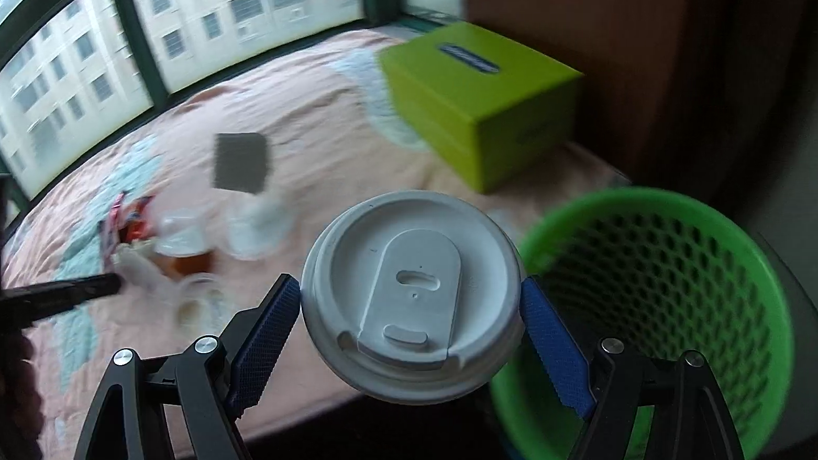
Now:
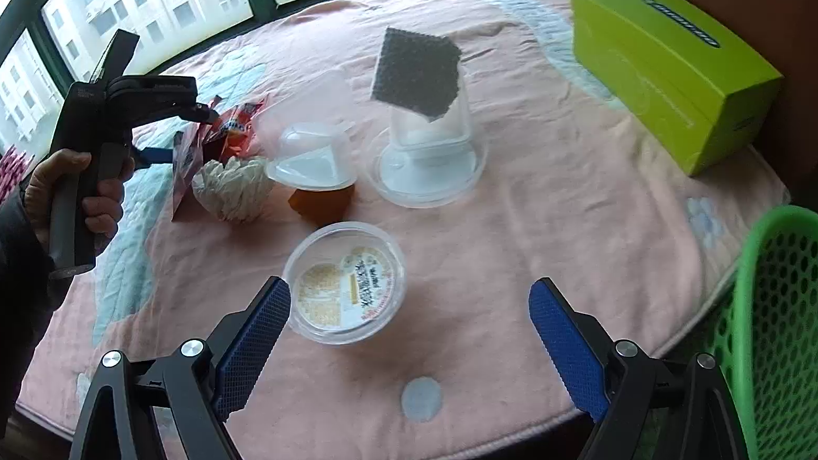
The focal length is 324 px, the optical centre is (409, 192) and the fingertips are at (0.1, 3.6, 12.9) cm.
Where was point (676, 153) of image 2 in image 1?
[467, 177]
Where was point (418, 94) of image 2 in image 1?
[242, 179]
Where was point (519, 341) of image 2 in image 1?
[307, 342]
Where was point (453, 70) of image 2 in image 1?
[265, 157]
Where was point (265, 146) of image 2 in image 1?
[156, 229]
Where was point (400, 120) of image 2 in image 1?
[237, 198]
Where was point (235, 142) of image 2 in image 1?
[136, 227]
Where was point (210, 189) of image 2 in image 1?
[123, 263]
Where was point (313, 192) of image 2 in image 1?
[186, 258]
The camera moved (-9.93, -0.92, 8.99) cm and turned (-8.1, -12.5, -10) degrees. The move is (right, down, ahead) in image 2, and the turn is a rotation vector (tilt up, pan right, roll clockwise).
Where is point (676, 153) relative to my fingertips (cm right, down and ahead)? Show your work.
In image 1: (467, 177)
Lens distortion: too large to triangulate
Depth ≈ 20.3 cm
Right of the camera ≈ 22.6 cm
Down from the camera ≈ -3.3 cm
From the fingertips = (right, down, depth) − fingertips = (22.6, -3.3, 20.3) − (0.1, 3.6, 12.9) = (22.5, -6.9, 7.4) cm
Between the fingers? no
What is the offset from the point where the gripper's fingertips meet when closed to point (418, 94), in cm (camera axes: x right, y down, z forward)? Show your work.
In image 1: (242, 179)
Lens distortion: too large to triangulate
Depth ≈ 22.6 cm
Right of the camera ≈ 0.6 cm
Down from the camera ≈ -7.1 cm
From the fingertips = (right, down, depth) − fingertips = (0.6, -7.1, 22.6) − (0.1, 3.6, 12.9) = (0.5, -10.7, 9.7) cm
Between the fingers? no
